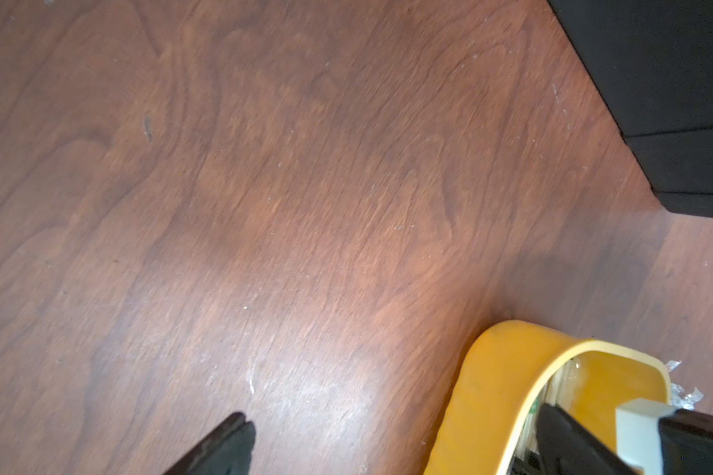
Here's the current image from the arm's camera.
what in-plane offset gets the end effector aligned with the large black toolbox at (705,51) in the wrist cam view
The move is 16.3cm right and 10.2cm up.
Measure how far the shallow yellow plastic storage box at (519,353) is from the gripper's fingertips.
11.0cm away.
